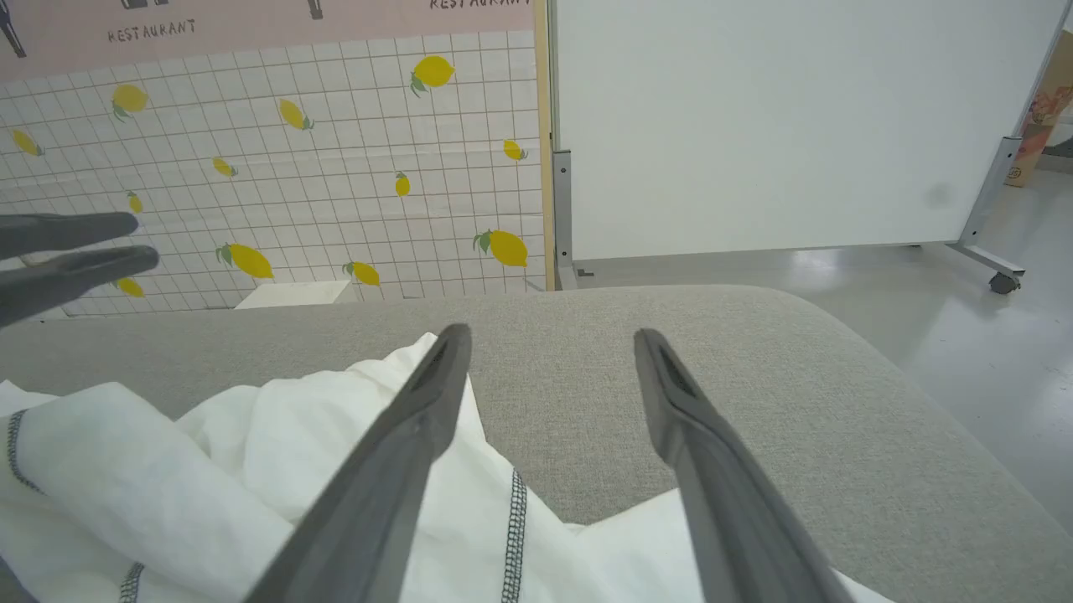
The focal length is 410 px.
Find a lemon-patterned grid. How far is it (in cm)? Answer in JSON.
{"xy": [273, 147], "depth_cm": 81.1}
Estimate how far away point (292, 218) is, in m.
0.89
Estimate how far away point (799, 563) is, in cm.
5.3
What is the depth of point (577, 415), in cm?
27.6
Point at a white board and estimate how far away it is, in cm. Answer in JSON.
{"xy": [784, 124], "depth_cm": 94.2}
